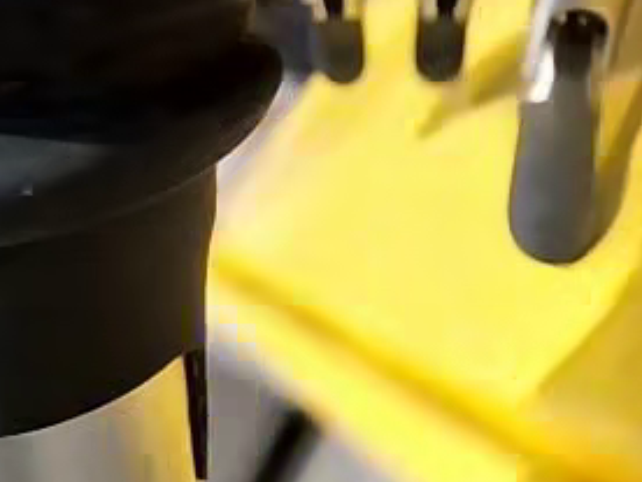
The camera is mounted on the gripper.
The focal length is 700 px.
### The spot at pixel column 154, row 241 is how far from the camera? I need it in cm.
The depth is 7.3 centimeters.

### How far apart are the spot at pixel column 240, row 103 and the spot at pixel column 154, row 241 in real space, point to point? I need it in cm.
Approximately 1.7 centimeters.

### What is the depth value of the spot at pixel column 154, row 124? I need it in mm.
About 62 millimeters from the camera.

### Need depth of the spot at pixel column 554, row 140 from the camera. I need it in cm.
Its depth is about 11.9 centimeters.

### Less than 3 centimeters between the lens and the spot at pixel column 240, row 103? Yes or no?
No.

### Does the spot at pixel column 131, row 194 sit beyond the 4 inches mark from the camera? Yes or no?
No.

